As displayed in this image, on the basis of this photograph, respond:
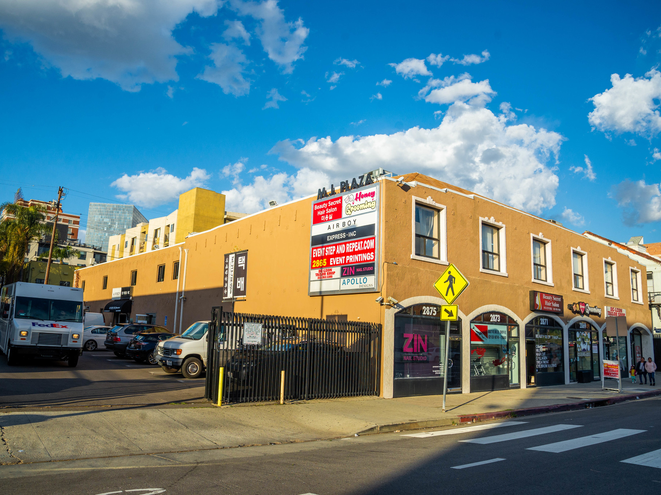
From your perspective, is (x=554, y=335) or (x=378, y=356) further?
(x=554, y=335)

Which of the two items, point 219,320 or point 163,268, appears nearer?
point 219,320

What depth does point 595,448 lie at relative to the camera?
828 centimetres

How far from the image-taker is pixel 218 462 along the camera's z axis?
7.11 metres

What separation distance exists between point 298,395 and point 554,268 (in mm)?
15884

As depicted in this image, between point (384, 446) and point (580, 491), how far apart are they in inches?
144

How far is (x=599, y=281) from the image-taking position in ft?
91.5

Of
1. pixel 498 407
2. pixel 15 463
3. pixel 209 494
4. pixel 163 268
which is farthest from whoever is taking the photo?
pixel 163 268

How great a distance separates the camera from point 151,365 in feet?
67.4

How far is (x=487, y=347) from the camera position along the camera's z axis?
19342mm

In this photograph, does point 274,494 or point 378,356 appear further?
point 378,356

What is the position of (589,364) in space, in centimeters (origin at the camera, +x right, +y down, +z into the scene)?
(1315, 598, 2579)

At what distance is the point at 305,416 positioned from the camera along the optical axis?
1146 cm

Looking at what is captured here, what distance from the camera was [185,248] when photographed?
3093 centimetres

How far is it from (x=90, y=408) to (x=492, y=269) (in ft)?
51.6

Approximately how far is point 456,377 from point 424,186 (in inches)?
270

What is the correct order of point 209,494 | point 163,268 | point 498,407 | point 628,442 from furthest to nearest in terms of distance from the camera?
point 163,268 > point 498,407 > point 628,442 > point 209,494

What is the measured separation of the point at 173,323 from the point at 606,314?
82.6 feet

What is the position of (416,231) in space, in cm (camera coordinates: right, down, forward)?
(300, -55, 1746)

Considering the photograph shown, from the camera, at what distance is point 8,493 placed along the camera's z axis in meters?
5.23

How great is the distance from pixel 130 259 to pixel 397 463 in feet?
120

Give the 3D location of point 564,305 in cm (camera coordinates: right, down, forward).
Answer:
(1101, 274, 2386)

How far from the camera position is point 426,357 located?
663 inches
